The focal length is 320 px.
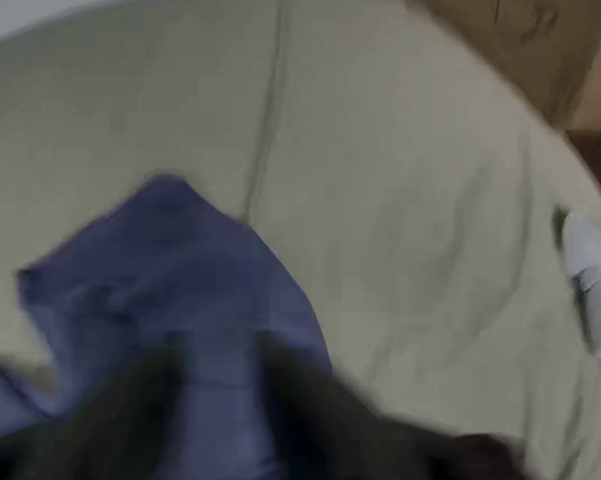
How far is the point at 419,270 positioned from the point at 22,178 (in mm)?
369

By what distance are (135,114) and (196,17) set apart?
25.0 centimetres

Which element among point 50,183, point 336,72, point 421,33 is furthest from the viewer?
point 421,33

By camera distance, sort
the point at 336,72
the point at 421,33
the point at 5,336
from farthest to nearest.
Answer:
1. the point at 421,33
2. the point at 336,72
3. the point at 5,336

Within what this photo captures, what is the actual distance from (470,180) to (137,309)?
282mm

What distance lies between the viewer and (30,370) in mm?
159

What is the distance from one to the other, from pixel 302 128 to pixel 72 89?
12.00 inches

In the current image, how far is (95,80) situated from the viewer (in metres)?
0.32

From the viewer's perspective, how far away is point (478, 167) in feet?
0.89

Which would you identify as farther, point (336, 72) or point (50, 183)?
point (336, 72)

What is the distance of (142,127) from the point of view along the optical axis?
0.892 ft

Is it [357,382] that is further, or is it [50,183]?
[50,183]

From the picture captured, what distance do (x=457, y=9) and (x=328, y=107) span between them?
42.2 centimetres

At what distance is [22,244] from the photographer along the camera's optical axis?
201 mm

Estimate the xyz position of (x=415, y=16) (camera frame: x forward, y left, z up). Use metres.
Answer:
(0.436, -0.217, 0.355)

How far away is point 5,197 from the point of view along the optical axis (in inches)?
8.70

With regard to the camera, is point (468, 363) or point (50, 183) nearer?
point (468, 363)

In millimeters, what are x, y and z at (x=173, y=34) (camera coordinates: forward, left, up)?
(371, 169, 297)

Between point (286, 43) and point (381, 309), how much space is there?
0.33m

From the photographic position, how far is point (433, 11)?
46.0cm

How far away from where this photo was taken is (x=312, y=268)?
21.5cm

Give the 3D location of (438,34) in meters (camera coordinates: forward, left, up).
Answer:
(0.406, -0.232, 0.299)

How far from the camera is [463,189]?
10.15 inches
